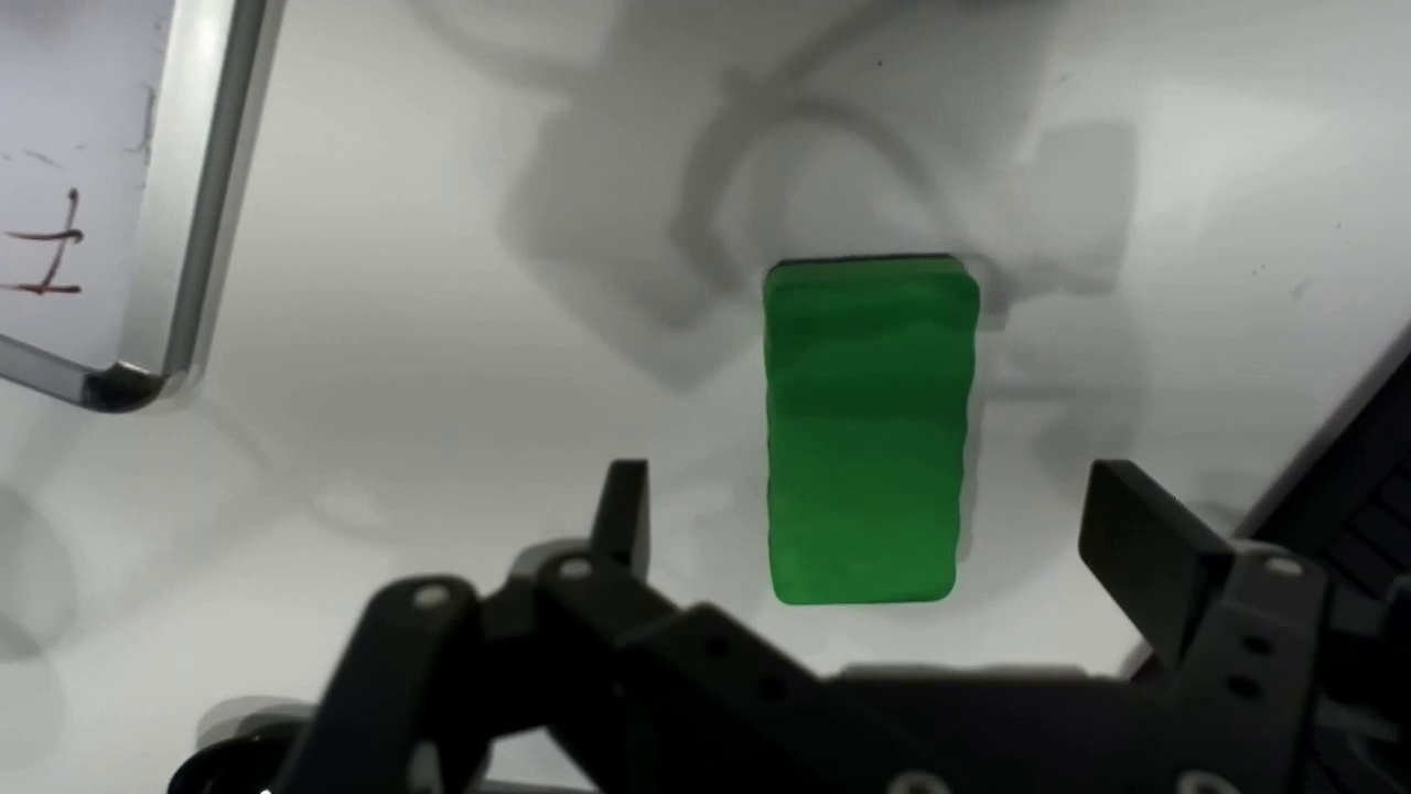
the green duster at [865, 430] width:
0.056 m
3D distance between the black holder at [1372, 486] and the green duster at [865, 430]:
0.143 m
